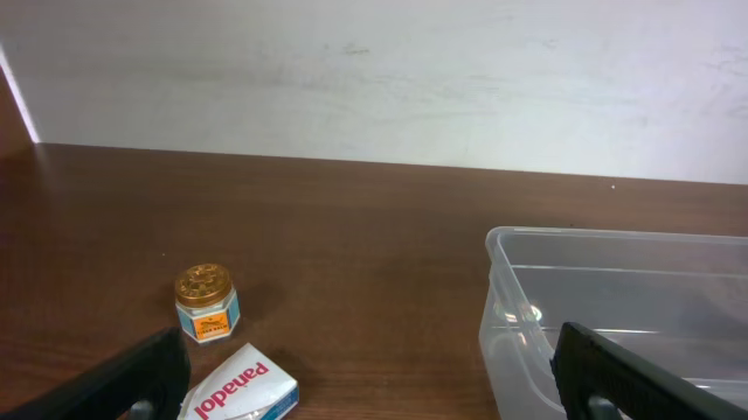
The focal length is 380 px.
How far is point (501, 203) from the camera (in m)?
0.534
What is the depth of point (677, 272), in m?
0.291
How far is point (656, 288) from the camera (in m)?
0.299
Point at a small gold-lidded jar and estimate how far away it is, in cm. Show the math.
Pixel: (203, 286)
Edges: (196, 267), (217, 338)
Apparent span = √((217 − 196)² + (338 − 267)²) = 74 px
Actual span ≈ 5.7 cm
Distance from the camera = focal length × actual span ÷ apparent span = 380 × 5.7 ÷ 74 = 29.3 cm
